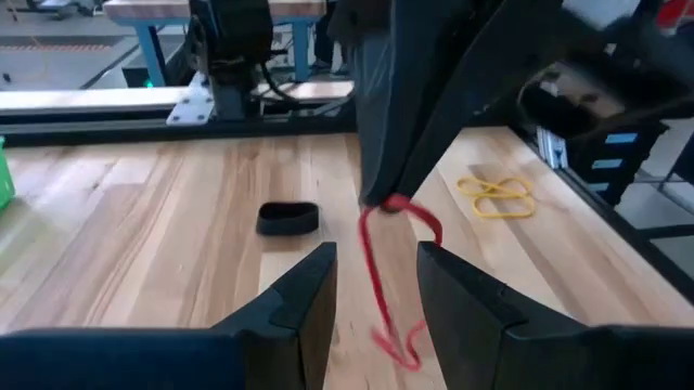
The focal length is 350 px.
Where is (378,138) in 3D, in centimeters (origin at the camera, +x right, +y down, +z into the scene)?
(0.9, -1.8, 10.5)

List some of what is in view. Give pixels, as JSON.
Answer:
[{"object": "hanging red band", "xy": [382, 272]}, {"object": "yellow band", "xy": [496, 195]}]

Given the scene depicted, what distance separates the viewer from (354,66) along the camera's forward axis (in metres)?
0.14

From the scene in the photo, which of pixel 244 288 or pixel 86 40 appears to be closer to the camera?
pixel 244 288

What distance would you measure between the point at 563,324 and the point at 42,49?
15.938ft

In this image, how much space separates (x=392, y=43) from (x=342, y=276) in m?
0.20

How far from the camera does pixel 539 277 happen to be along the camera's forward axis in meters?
0.27

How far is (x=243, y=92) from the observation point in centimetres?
42.1

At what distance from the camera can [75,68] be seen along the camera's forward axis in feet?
10.05

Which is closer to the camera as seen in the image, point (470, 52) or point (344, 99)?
point (470, 52)

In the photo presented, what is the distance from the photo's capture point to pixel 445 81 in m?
0.11

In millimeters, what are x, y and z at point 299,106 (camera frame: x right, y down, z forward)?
(-67, -123, 474)

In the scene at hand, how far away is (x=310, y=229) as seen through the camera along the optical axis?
30.9 cm

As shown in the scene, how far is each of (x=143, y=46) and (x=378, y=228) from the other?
1407mm

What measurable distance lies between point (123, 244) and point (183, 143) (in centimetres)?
17.4

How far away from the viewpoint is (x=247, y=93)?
42.7 cm

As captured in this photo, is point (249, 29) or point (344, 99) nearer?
point (249, 29)

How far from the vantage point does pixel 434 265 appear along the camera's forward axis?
0.292ft
